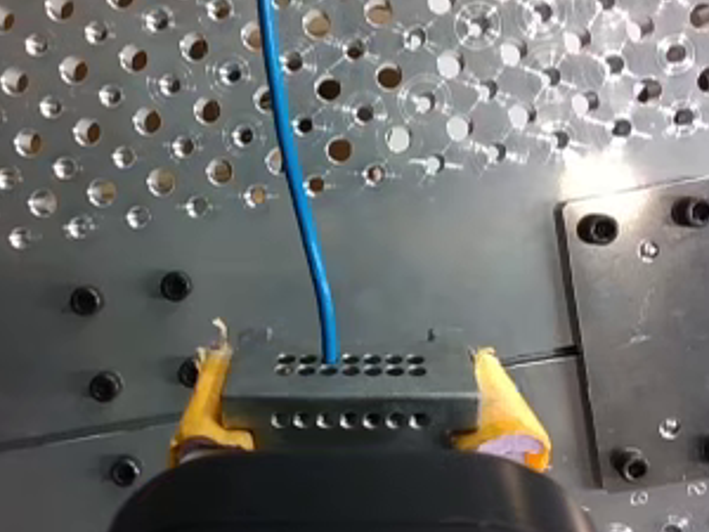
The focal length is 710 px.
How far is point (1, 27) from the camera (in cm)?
23.1
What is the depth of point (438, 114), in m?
0.230
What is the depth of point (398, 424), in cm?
10.7
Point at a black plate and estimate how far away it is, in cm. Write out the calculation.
Location: (655, 332)
Edge pixels: (635, 187), (676, 482)
Size in the image = √((676 - 635)² + (482 - 187)²) = 298 px
Real size ≈ 10.0 cm
Depth = focal length · real size / size in the image = 710 · 10.0 / 298 = 23.8 cm
